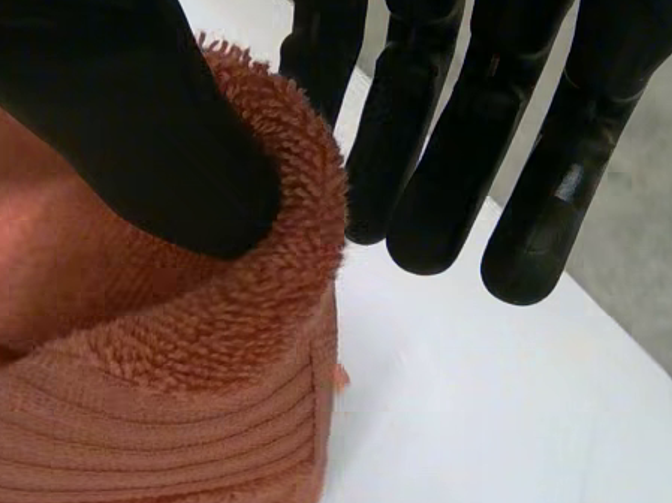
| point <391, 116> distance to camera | 14 centimetres. |
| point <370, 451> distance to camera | 28 centimetres. |
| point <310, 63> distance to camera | 14 centimetres. |
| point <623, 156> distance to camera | 60 centimetres. |
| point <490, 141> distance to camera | 13 centimetres. |
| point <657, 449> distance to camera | 48 centimetres. |
